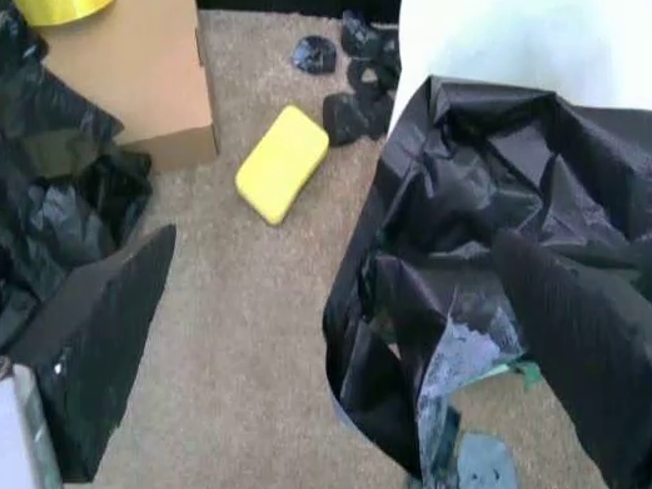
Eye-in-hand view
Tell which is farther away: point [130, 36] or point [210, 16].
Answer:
point [210, 16]
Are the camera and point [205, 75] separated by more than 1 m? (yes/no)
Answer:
No
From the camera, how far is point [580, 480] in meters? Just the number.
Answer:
0.441
